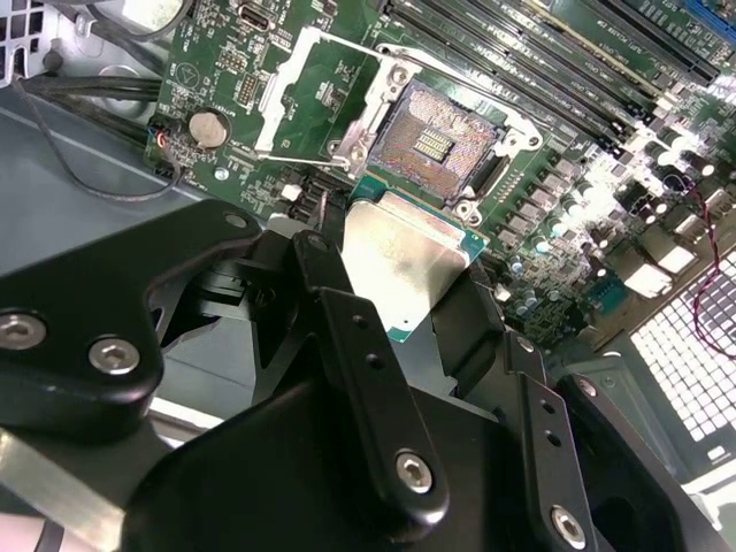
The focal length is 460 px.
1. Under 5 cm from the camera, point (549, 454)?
no
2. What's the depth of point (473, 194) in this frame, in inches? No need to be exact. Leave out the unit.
11
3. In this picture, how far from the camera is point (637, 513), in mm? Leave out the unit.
90
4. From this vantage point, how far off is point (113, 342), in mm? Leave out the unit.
64
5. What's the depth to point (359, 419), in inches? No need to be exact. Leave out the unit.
3
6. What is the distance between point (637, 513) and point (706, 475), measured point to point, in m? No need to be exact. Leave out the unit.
0.15
